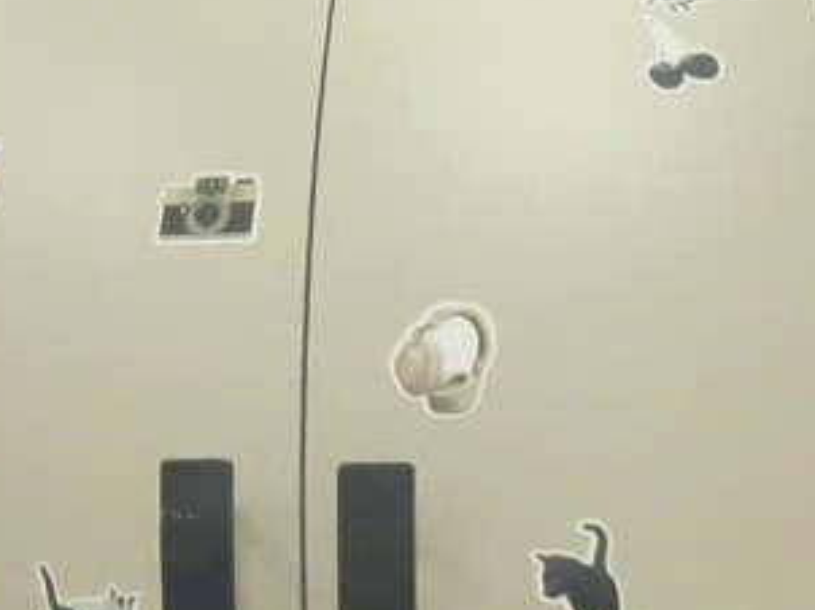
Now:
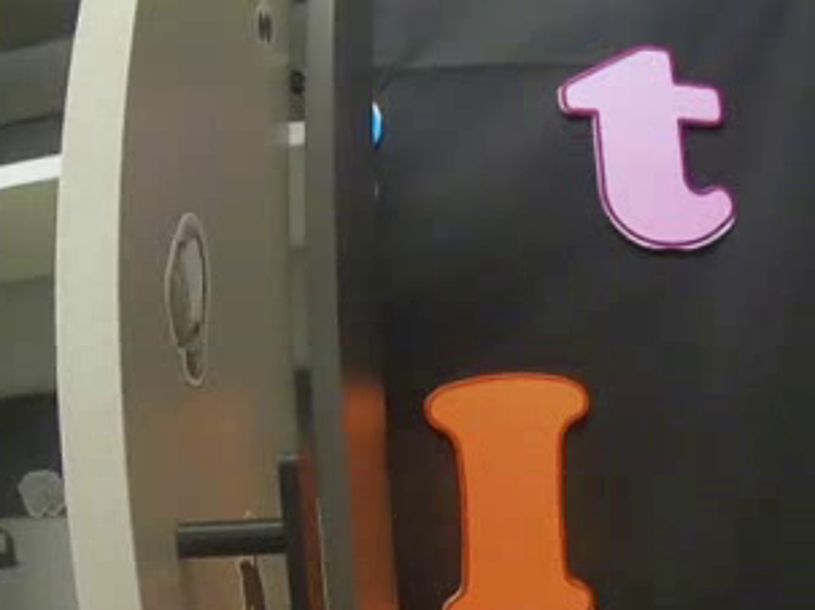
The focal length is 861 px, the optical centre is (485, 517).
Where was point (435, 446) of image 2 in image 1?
hidden
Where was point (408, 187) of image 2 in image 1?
hidden
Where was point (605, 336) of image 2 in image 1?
out of view
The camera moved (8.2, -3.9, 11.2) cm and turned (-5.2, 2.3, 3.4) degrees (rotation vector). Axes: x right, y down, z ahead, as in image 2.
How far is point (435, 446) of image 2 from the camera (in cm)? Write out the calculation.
Match in image 1: hidden, so can't triangulate
Depth ≈ 84.2 cm
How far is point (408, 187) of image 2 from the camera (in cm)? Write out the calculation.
Match in image 1: hidden, so can't triangulate
Depth ≈ 81.2 cm
